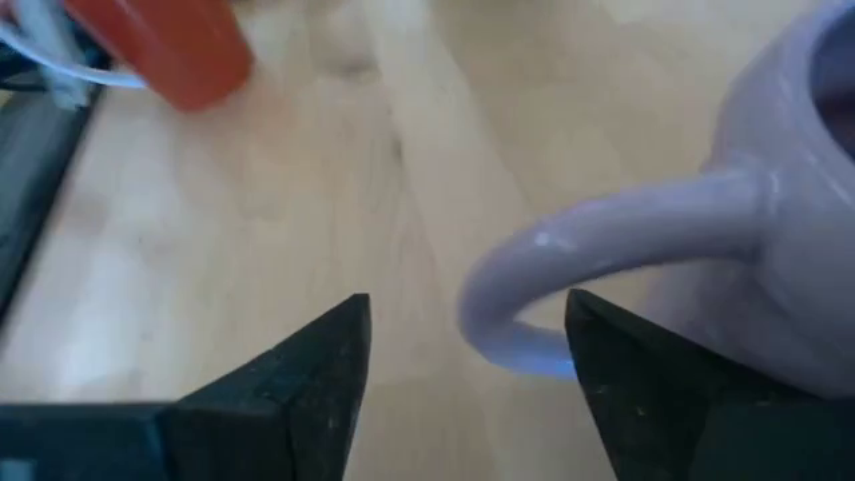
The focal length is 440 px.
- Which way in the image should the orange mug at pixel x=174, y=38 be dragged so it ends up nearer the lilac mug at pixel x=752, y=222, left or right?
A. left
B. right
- B
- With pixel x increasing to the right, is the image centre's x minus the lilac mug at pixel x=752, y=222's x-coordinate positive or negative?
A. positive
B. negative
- B
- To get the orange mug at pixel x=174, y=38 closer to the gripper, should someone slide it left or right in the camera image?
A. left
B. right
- B
